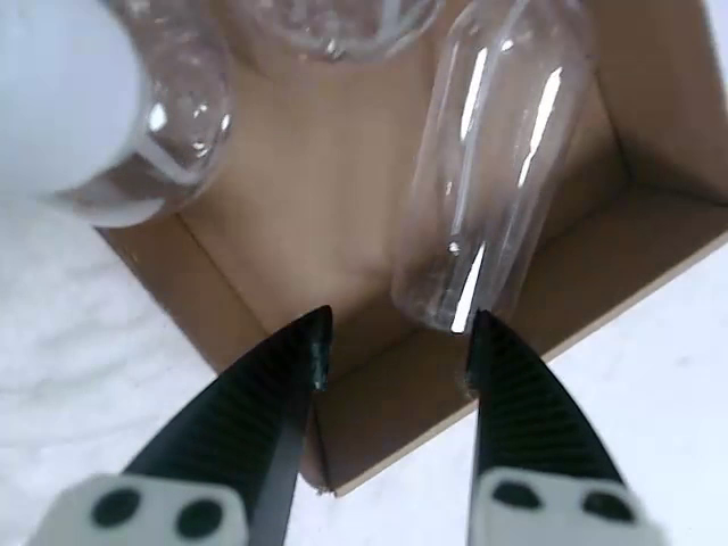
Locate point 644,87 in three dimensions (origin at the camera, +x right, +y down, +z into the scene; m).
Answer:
(0.105, -0.067, 0.190)

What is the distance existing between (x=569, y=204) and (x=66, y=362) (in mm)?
207

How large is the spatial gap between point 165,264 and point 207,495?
0.099 meters

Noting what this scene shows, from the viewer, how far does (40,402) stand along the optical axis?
18.8 centimetres

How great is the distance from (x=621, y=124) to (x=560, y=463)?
171mm

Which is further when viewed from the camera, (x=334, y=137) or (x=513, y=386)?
(x=334, y=137)

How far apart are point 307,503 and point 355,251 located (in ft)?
0.367

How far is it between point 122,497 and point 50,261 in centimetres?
13.1

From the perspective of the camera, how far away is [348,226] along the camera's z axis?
0.201m

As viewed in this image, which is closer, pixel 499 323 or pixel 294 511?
pixel 499 323

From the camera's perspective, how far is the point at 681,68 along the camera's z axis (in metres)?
0.171

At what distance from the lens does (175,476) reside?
81 millimetres

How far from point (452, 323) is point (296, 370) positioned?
4.24 inches

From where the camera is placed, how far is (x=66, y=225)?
17.6 centimetres

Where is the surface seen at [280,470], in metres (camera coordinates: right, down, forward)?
(-0.014, 0.037, 0.095)

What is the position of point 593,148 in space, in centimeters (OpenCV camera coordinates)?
(9.8, -5.0, 21.7)

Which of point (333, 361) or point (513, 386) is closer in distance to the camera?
point (513, 386)

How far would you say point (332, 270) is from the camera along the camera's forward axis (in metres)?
0.203

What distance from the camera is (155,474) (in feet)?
0.266

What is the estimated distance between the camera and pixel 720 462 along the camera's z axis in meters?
0.281

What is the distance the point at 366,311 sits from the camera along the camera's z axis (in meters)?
0.210
